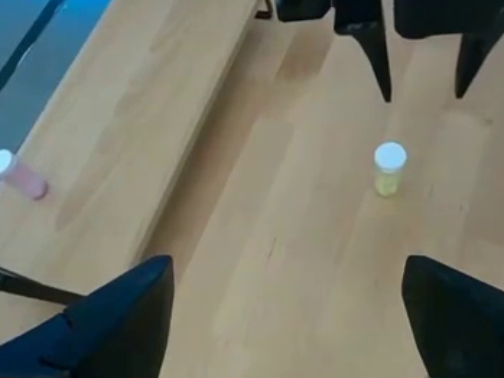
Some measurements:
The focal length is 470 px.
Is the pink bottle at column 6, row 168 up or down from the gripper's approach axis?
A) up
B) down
B)
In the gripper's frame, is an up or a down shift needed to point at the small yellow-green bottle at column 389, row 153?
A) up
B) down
B)
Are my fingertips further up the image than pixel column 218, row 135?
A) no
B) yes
A)
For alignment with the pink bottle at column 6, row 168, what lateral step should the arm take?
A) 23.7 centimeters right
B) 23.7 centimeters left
B)
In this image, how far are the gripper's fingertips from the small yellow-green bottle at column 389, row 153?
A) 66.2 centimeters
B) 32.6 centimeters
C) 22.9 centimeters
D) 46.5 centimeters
B)
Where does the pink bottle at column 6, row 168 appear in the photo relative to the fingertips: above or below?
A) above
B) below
A)
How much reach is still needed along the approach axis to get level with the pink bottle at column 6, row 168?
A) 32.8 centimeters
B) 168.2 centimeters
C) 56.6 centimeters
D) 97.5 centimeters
A)
